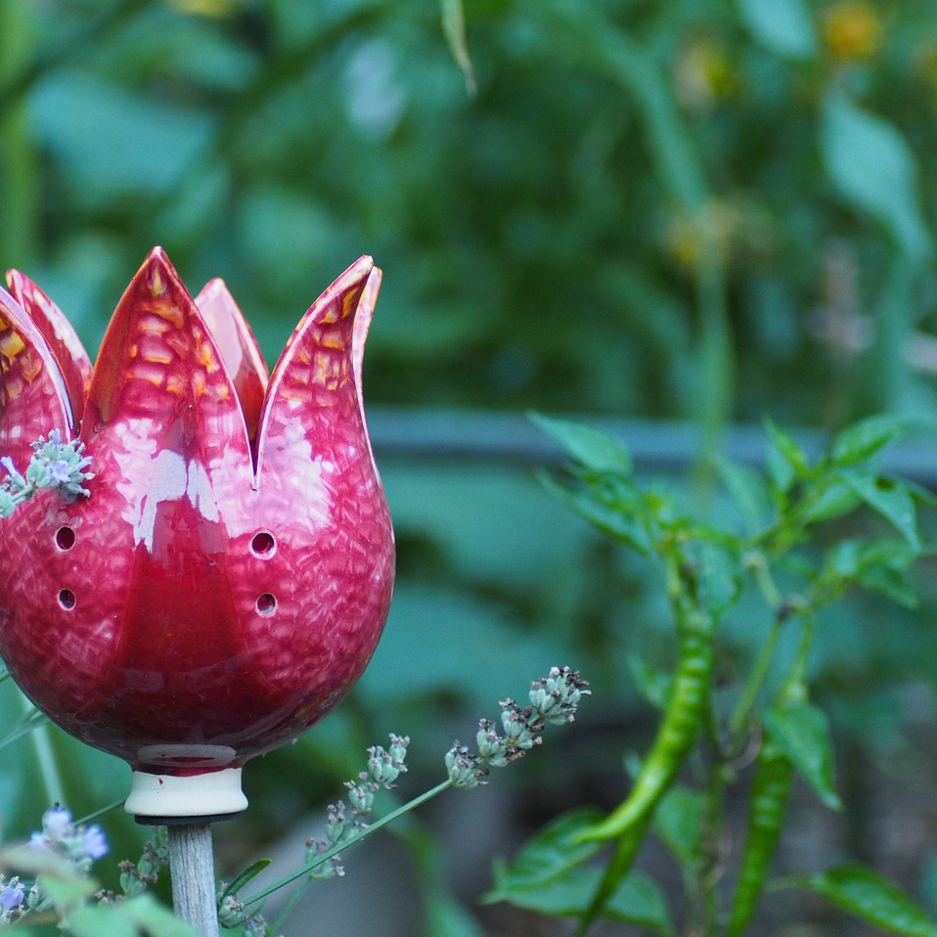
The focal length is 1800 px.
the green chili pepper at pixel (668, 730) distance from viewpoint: 19.1 inches
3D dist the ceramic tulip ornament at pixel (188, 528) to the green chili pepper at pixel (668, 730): 6.5 inches
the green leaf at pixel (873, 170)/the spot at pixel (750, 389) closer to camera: the green leaf at pixel (873, 170)
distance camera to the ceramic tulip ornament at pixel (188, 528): 15.4 inches
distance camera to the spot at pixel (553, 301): 38.6 inches
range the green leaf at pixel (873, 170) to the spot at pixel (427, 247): 14.3 inches
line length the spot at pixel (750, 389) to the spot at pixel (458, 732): 9.8 inches
